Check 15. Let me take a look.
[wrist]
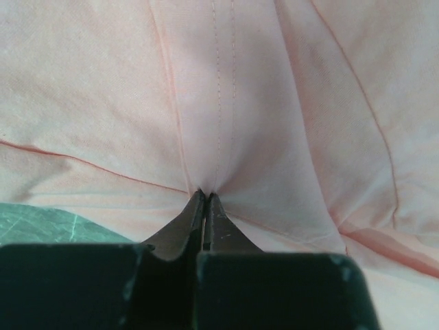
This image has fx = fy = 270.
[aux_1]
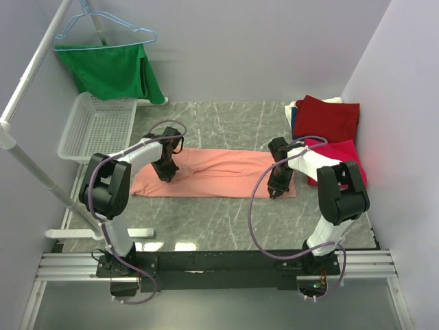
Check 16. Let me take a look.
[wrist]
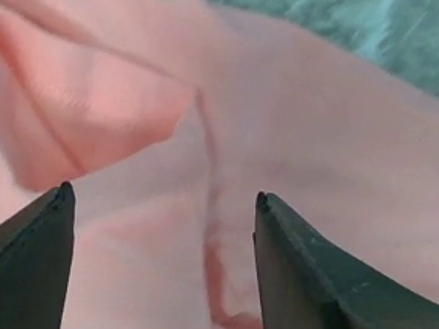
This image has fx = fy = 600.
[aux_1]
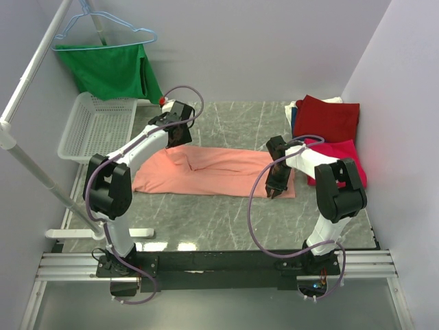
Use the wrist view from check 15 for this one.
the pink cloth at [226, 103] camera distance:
13 centimetres
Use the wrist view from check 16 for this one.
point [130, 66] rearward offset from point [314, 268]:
15 centimetres
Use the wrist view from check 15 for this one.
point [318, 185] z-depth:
15 centimetres
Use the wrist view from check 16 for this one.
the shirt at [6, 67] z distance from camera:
23 centimetres
